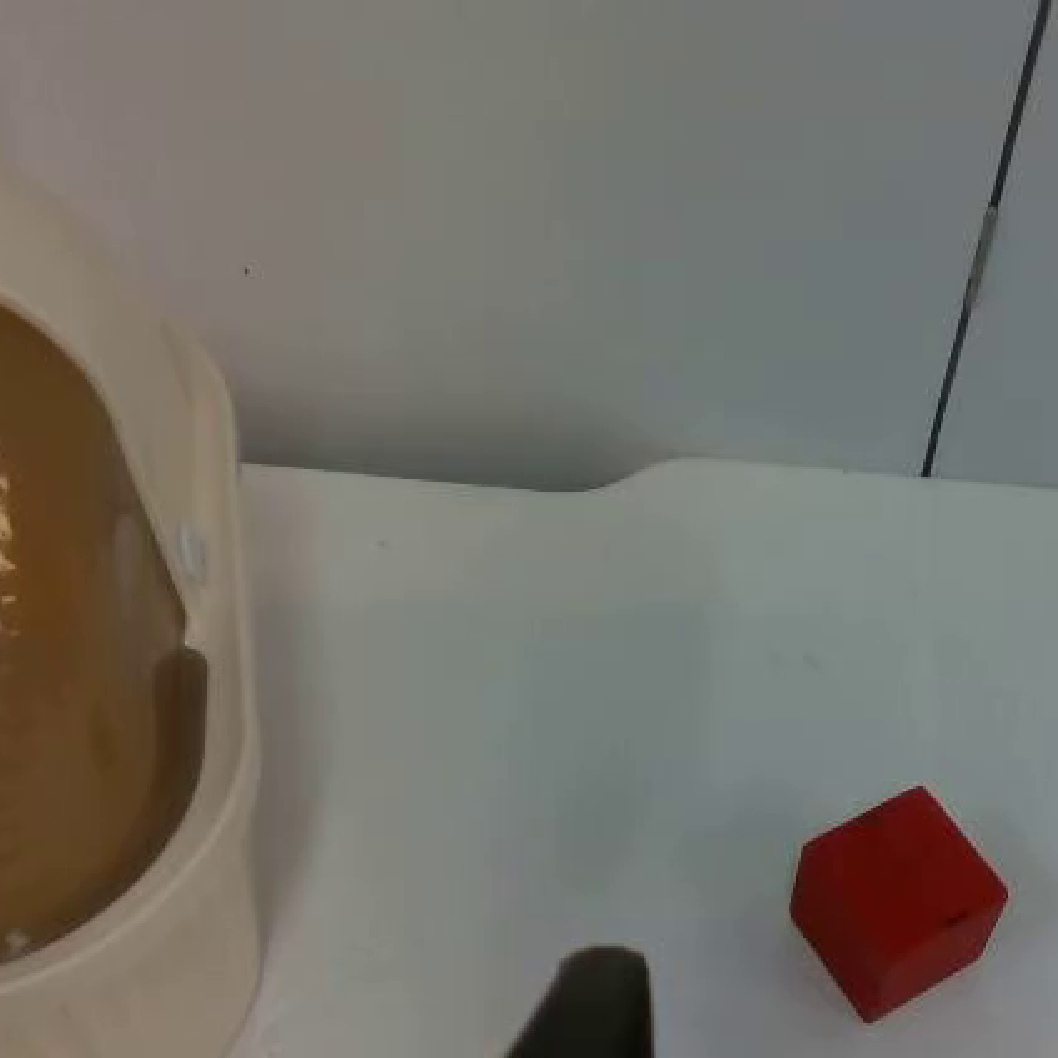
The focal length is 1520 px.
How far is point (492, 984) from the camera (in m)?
0.526
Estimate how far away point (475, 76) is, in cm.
54.8
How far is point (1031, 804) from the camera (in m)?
0.590
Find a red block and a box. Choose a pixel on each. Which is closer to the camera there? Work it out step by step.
Red block: pixel (897, 897), depth ≈ 49.9 cm
Box: pixel (165, 946), depth ≈ 41.4 cm
Compare the depths: 41.4 < 49.9
Closer to the camera: box
